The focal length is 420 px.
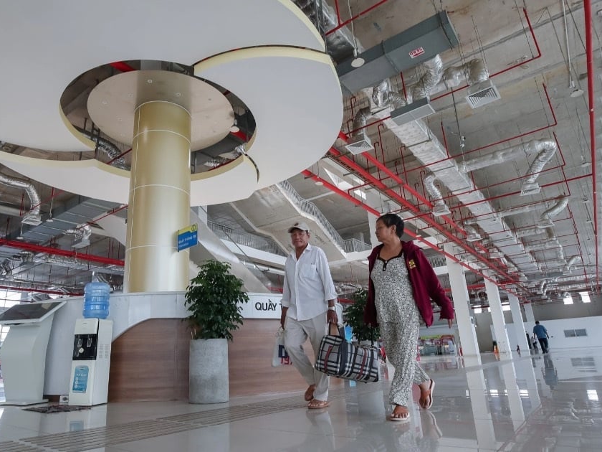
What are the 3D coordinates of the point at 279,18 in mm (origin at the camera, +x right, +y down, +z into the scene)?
(-256, -2315, 4685)

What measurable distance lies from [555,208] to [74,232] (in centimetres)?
1642

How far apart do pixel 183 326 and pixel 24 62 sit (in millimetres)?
4033

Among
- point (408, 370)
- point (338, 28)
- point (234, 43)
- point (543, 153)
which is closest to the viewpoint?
point (408, 370)

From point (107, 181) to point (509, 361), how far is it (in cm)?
1206

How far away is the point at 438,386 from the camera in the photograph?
5.23 meters

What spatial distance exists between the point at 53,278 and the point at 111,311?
24937 millimetres

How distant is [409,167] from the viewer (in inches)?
586

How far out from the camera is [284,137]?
292 inches

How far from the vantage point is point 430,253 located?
2821 cm

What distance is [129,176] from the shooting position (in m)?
8.35

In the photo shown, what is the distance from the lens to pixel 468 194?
42.4 ft

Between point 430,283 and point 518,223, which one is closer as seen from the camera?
point 430,283

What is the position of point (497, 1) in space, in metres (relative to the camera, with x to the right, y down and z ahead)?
(3.62, -4.19, 8.33)

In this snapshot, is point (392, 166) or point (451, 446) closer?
point (451, 446)

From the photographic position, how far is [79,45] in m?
5.00

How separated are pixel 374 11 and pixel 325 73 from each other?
365 cm

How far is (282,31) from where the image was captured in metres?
4.91

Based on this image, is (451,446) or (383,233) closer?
(451,446)

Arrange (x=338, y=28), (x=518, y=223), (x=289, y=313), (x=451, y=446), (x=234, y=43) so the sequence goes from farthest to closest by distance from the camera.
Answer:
1. (x=518, y=223)
2. (x=338, y=28)
3. (x=234, y=43)
4. (x=289, y=313)
5. (x=451, y=446)

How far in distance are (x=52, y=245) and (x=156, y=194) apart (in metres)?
15.2

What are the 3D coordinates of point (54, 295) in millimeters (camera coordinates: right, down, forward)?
(-15677, 4460, 25130)

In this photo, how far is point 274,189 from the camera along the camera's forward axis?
16.0 m
